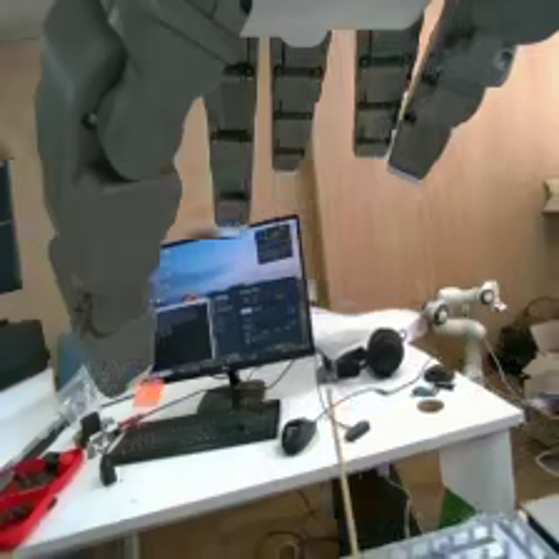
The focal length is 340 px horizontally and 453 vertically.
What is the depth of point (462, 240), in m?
2.684
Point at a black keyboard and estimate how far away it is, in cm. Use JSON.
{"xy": [258, 422], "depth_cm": 85.1}
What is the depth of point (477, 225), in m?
2.702
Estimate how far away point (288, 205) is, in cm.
268.6
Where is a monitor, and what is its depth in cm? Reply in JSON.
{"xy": [238, 300], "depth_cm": 102.4}
